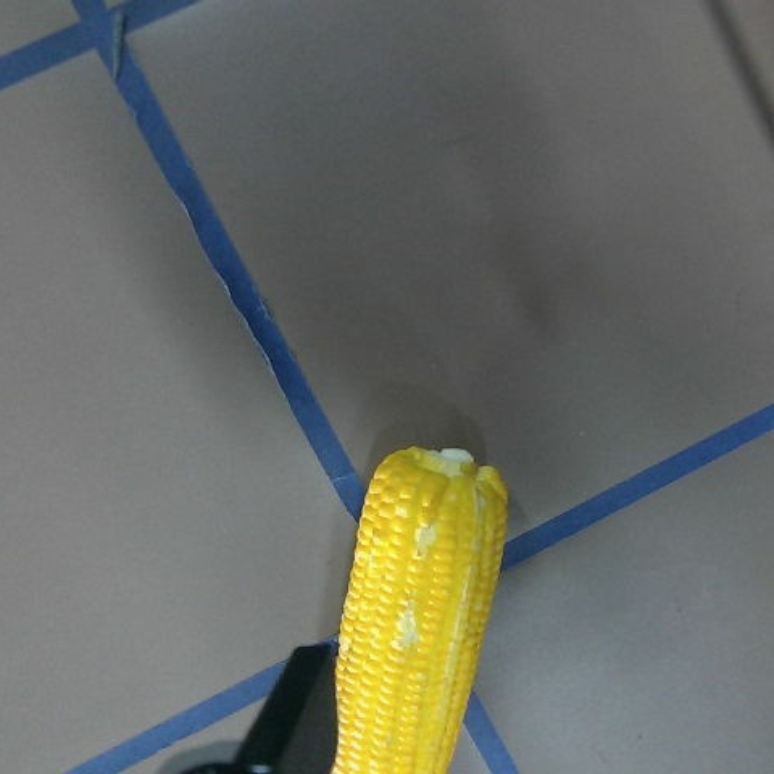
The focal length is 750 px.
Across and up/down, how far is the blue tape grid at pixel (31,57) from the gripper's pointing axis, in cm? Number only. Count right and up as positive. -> (-17.4, 16.0)
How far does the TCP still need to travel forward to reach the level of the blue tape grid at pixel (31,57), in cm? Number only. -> 11.2
